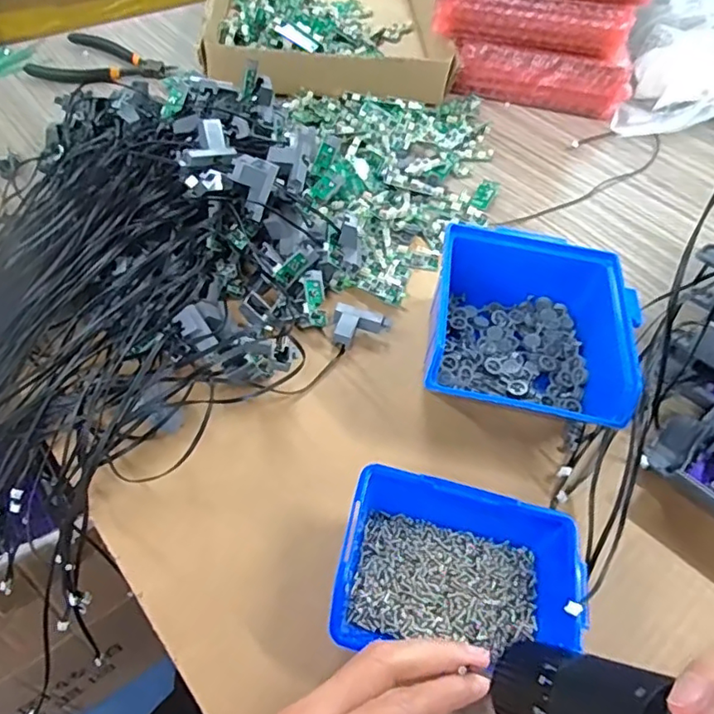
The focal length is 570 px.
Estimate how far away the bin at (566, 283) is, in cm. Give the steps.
Edges: (431, 310), (637, 352)
Real size: about 13.9 cm
Size in pixels = sqrt((637 - 431)^2 + (352 - 310)^2) = 210 px
Depth = focal length * real size / size in pixels = 570 * 13.9 / 210 = 37.7 cm
